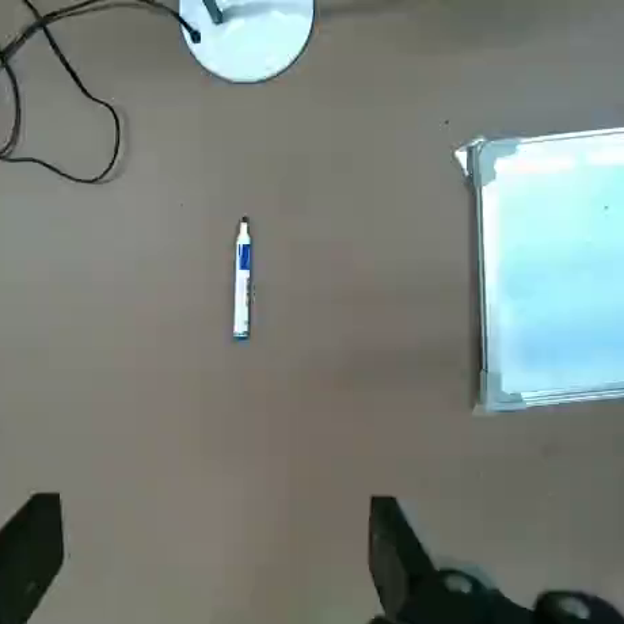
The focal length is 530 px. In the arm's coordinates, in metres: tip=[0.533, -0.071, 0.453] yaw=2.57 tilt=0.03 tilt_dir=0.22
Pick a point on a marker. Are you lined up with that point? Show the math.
Marker: pixel (243, 280)
Going straight down, the gripper lands at: (254, 319)
Offset right in the picture ~ -0.012 m
Offset up in the picture ~ 0.045 m
Picture right, in the arm's axes = (cos(yaw), sin(yaw)) = (cos(2.57), sin(2.57)) = (-0.841, 0.541)
Picture up, in the arm's axes = (-sin(yaw), cos(yaw)) = (-0.541, -0.841)
Move = offset right * picture right + offset up * picture up = -0.012 * (-0.841, 0.541) + 0.045 * (-0.541, -0.841) = (-0.014, -0.044) m
Goal = tip + move = (0.533, -0.071) + (-0.014, -0.044) = (0.519, -0.115) m
Distance to move = sqrt((-0.014)**2 + (-0.044)**2) = 0.046 m
Lined up (within 0.02 m)? 0.046 >= 0.02, so no
